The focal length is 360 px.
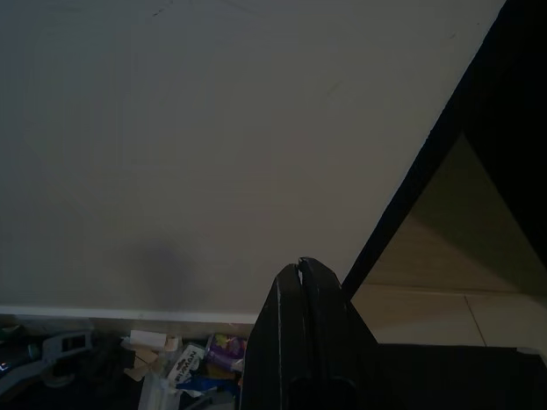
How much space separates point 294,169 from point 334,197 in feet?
0.163

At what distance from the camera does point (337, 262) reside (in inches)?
15.52

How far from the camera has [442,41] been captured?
8.54 inches

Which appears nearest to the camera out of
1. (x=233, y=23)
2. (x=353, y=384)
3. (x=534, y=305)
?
(x=353, y=384)

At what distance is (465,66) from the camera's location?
22.9 cm

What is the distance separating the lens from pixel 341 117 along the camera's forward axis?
256mm

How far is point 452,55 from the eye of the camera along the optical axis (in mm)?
224

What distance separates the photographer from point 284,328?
0.254 ft

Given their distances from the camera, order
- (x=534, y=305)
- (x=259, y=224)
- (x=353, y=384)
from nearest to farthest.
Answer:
1. (x=353, y=384)
2. (x=259, y=224)
3. (x=534, y=305)

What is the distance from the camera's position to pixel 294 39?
0.213 meters

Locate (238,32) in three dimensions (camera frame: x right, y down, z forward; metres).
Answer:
(-0.021, -0.101, 0.209)

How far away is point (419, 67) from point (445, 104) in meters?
0.039

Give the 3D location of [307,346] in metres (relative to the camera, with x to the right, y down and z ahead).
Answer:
(0.007, 0.029, 0.073)

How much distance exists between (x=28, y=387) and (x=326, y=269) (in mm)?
453

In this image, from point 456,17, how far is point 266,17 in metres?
0.110

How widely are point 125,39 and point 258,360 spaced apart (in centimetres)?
20.5

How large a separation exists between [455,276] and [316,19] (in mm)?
855

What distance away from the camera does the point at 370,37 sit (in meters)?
0.214

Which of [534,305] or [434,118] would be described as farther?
[534,305]

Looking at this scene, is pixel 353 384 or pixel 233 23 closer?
pixel 353 384

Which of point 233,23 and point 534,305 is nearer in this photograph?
point 233,23

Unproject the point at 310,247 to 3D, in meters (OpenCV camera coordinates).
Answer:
(0.038, 0.043, 0.371)

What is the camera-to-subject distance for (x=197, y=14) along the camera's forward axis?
0.201 m
